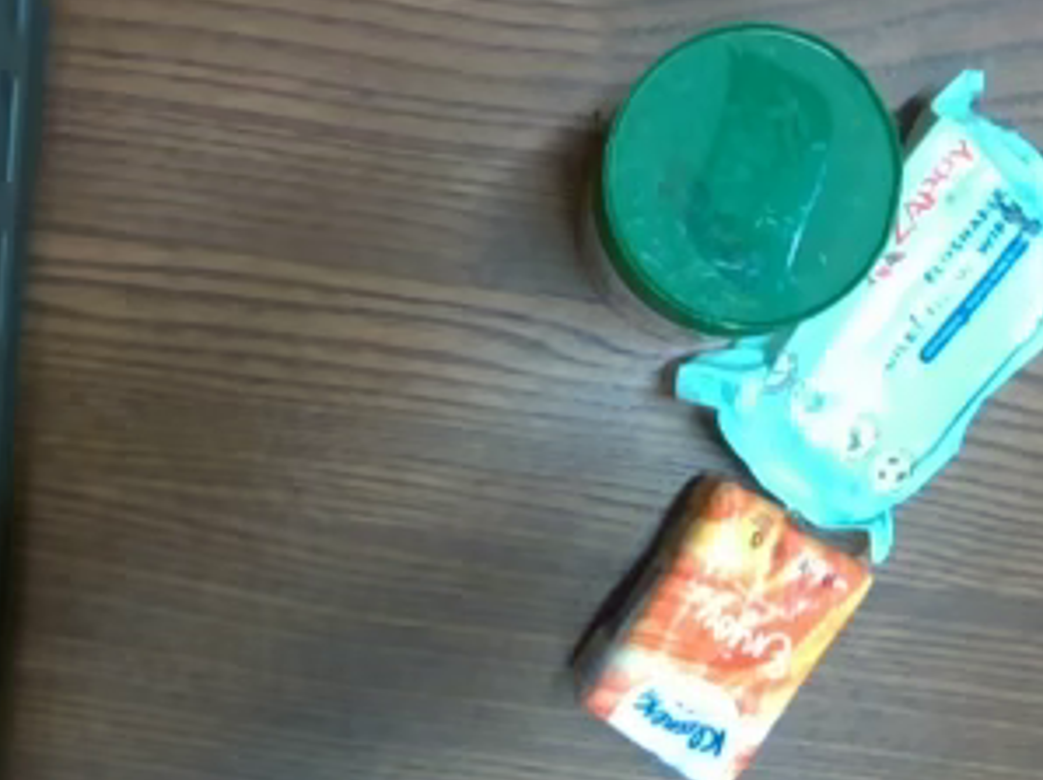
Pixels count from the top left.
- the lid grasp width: 6.2 centimeters
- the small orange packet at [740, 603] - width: 5.2 centimeters
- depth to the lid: 24.0 centimeters
